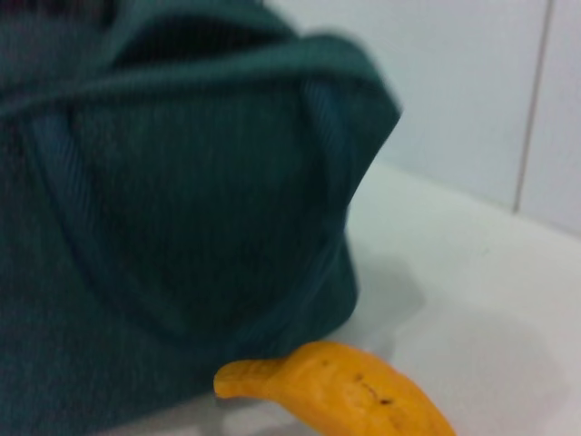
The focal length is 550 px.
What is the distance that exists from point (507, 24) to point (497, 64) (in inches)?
1.23

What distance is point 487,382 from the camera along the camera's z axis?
1.054ft

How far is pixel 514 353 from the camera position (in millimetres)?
340

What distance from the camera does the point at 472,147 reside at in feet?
1.644

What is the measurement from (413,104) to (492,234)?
0.515ft

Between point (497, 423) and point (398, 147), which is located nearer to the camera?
point (497, 423)

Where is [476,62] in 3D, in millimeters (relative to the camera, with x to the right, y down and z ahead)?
(152, -133, 467)

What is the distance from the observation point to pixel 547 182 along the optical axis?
45.3cm

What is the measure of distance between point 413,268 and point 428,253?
0.082 feet

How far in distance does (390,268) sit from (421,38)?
0.730 ft

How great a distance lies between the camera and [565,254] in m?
0.427

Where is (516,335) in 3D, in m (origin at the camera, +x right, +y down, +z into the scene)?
(0.140, 0.074, 0.354)

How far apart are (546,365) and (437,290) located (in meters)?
0.092

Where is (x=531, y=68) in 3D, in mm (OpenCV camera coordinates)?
(182, -117, 430)

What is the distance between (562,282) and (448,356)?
11.7 cm

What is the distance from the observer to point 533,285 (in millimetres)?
397

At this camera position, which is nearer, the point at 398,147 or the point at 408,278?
the point at 408,278

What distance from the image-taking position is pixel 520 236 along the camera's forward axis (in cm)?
45.4

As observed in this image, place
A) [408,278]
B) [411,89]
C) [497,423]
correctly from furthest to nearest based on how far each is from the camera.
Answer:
1. [411,89]
2. [408,278]
3. [497,423]

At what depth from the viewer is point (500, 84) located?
0.456 metres

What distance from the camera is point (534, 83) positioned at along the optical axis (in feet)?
1.421

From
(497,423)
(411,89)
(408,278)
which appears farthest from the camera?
(411,89)

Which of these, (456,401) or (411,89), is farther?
(411,89)
